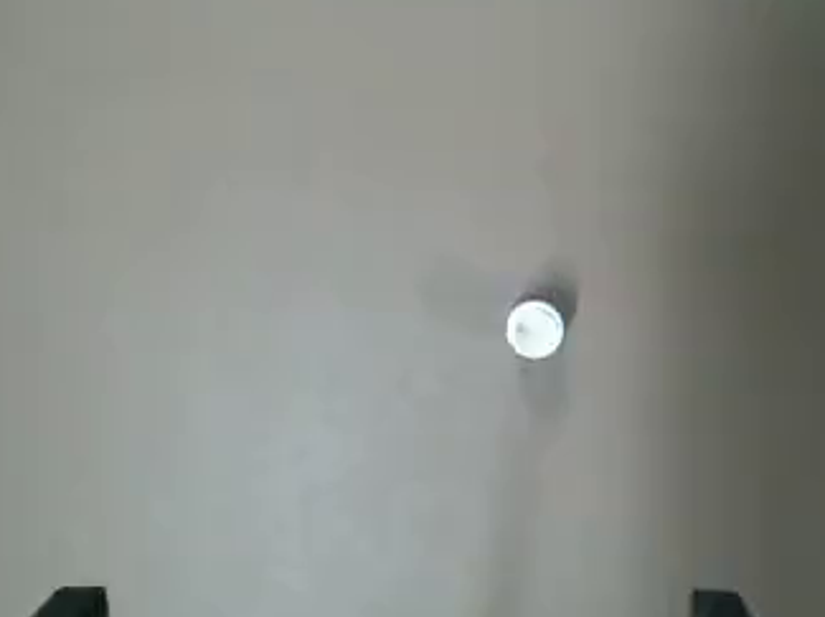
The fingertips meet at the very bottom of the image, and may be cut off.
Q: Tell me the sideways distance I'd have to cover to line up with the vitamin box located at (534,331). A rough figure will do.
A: Right by 4cm.
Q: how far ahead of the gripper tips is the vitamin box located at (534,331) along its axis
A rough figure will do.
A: Approx. 42cm.
